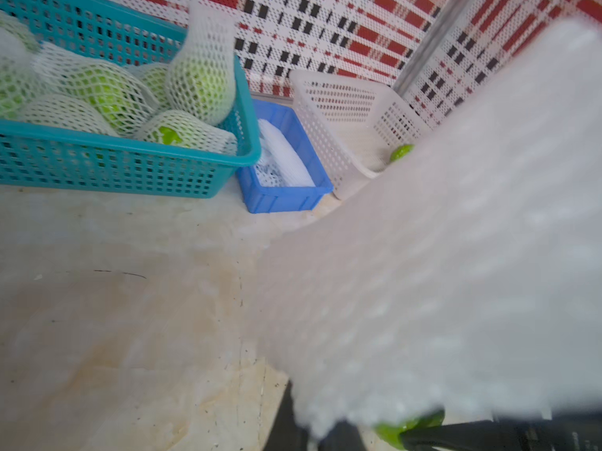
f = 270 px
Q: I need the actual distance from point (152, 263) to point (54, 187), not the on-screen one. (in cm) Tell me briefly.
A: Roughly 13.2cm in a straight line.
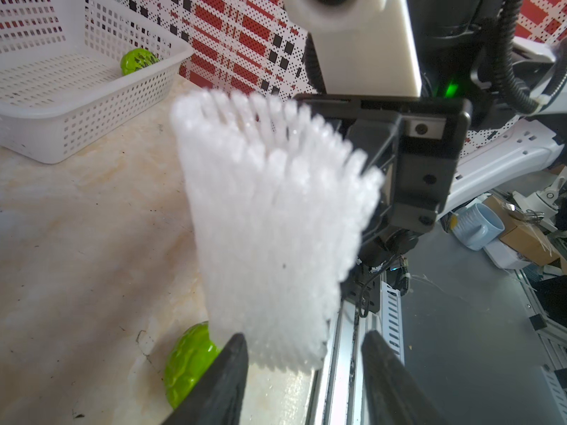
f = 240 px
Q: I need the actual distance from point (154, 265) to point (396, 406), not the on-screen one. (in cm) Tell me briefly.
A: Roughly 31.8cm in a straight line.
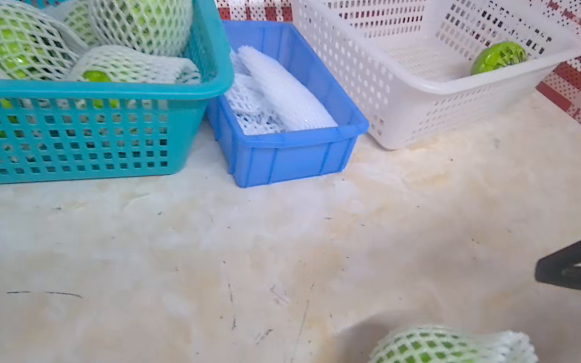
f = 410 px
Q: I need the actual distance from point (39, 29) to point (21, 336), not the on-screen one. (in cm) Tell me briefly.
A: Roughly 24.2cm in a straight line.
